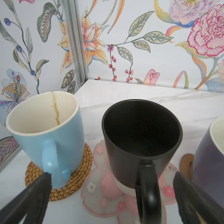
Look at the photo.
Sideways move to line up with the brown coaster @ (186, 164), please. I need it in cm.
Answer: To line the gripper up with the brown coaster @ (186, 164), it needs to move 13 cm to the right.
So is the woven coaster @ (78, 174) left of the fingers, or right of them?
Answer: Horizontally, the woven coaster @ (78, 174) is offset from the gripper to the left.
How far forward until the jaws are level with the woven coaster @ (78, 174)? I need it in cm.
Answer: Moving straight along its axis, the tool tip reaches the level of the woven coaster @ (78, 174) after 7 cm.
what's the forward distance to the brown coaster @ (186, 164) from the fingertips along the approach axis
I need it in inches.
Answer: Moving straight along its axis, the tool tip reaches the level of the brown coaster @ (186, 164) after 3 in.
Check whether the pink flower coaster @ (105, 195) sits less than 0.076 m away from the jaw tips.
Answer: no
